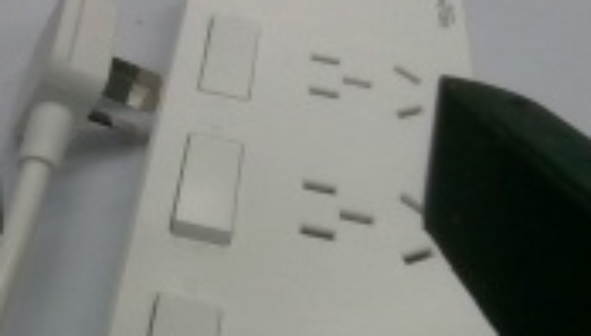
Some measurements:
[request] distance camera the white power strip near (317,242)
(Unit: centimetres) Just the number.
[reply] 17.5
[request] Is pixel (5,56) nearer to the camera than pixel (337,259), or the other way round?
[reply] pixel (337,259)
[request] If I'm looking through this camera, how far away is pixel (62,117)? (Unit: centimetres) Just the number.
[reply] 17.9
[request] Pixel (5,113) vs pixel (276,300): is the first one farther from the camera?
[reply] yes
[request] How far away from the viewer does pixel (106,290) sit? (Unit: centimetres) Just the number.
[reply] 18.2
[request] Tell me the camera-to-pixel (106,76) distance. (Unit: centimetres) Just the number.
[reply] 18.1
